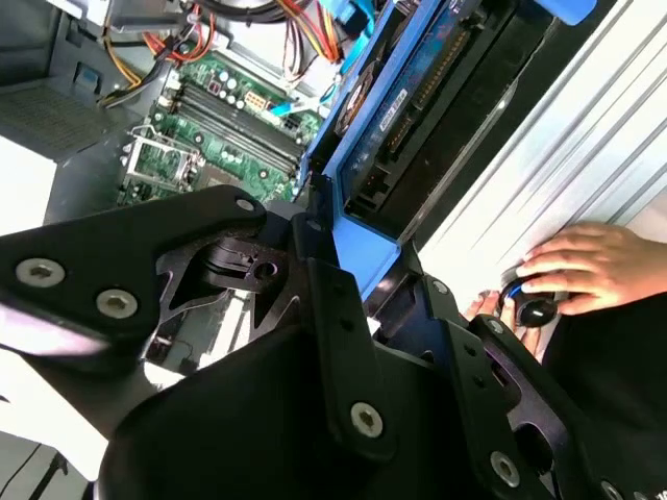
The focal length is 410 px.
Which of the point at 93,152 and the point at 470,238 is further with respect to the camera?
the point at 470,238

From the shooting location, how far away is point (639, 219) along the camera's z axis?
0.481 meters

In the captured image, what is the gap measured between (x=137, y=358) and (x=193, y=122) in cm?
39.0

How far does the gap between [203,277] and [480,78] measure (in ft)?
0.318

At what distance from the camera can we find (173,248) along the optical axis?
83 millimetres

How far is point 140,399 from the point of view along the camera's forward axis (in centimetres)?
6.5

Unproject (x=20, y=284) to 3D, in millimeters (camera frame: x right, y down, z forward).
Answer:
(-46, 6, 61)

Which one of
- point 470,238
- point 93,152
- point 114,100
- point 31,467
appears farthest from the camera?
point 31,467

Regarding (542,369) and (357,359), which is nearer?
(357,359)

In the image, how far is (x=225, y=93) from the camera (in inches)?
15.44

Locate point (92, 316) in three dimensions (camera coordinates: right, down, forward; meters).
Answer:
(-0.036, 0.010, 0.062)

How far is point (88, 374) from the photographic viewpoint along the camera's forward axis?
6.4 centimetres

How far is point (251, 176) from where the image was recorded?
443 millimetres

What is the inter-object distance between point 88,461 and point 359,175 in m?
0.109

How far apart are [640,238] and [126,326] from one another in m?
0.568

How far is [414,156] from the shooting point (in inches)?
5.26

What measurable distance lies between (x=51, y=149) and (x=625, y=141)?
535mm

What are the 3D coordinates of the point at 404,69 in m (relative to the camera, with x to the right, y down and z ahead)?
(0.024, -0.058, 0.134)

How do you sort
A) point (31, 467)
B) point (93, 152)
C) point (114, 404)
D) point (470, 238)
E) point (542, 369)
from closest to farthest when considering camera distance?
point (114, 404) < point (542, 369) < point (93, 152) < point (470, 238) < point (31, 467)

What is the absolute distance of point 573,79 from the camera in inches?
15.89

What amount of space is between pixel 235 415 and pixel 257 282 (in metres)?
0.050

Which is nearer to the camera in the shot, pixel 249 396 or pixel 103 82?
pixel 249 396

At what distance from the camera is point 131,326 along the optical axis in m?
0.064
